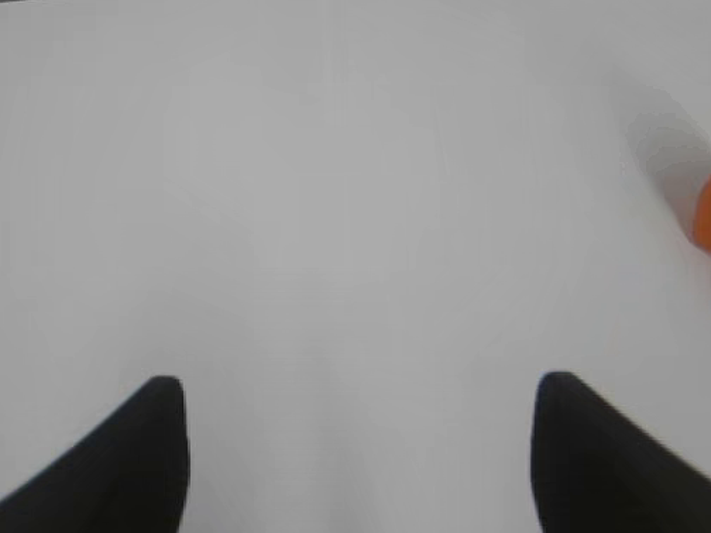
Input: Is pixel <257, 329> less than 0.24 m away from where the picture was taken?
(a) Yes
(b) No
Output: b
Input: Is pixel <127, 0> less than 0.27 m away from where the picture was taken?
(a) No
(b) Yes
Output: a
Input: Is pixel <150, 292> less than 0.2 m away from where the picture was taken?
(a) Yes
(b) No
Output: b
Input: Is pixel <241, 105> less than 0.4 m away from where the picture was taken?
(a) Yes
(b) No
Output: b
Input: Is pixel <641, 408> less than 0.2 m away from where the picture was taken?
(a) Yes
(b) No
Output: b
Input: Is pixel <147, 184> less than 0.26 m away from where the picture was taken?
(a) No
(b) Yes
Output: a
